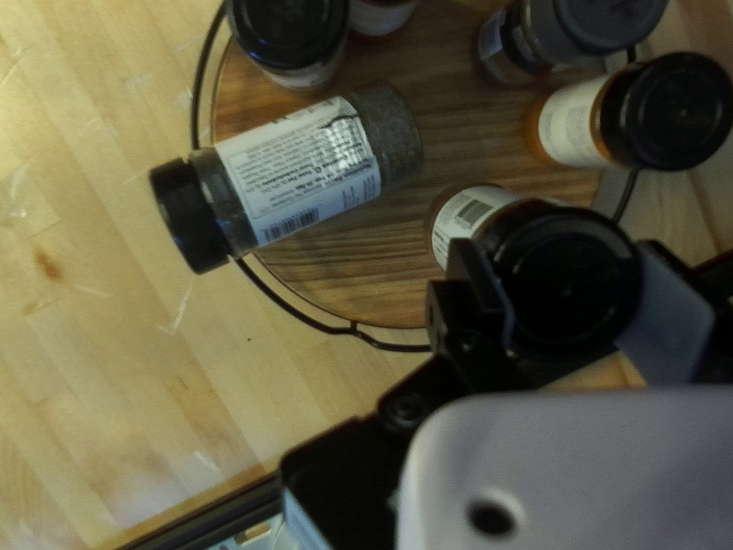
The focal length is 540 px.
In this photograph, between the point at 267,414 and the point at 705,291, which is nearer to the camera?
the point at 705,291

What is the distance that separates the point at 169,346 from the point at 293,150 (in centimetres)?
18.2

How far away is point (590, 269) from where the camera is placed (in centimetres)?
15.2

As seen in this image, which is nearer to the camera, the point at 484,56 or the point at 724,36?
the point at 484,56

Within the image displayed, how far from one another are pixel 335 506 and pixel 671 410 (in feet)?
0.17

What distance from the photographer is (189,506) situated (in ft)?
1.25

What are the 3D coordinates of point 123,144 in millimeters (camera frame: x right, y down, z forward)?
(-149, -80, 322)

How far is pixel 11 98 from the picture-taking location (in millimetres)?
311

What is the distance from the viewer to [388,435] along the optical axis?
9.9cm

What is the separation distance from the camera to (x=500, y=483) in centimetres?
6.9

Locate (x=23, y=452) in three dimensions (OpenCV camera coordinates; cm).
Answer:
(-23.7, 12.3, 36.2)

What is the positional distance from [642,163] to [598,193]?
120 millimetres

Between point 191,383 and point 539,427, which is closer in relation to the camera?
point 539,427

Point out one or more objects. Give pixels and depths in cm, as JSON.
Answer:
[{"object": "black-capped jar", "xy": [577, 296], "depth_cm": 15.3}, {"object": "round tray", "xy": [343, 279], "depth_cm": 32.2}]

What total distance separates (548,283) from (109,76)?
286 mm

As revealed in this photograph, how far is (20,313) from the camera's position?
34.1cm

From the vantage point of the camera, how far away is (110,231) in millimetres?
333

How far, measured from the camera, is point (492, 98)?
30.3 centimetres
